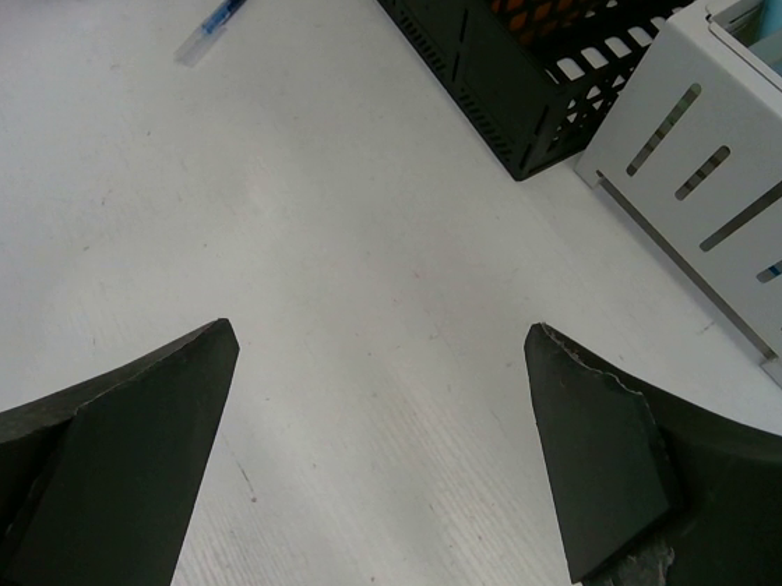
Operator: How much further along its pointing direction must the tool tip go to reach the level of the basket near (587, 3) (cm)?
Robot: 31.8 centimetres
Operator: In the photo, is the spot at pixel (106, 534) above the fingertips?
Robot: No
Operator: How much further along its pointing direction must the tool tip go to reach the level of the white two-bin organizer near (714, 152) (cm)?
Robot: 14.2 centimetres
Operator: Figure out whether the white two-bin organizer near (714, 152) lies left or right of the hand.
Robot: Right
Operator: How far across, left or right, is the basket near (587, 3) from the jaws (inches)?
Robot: 5.4 inches to the right
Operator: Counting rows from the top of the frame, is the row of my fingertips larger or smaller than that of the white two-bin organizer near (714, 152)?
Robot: Larger
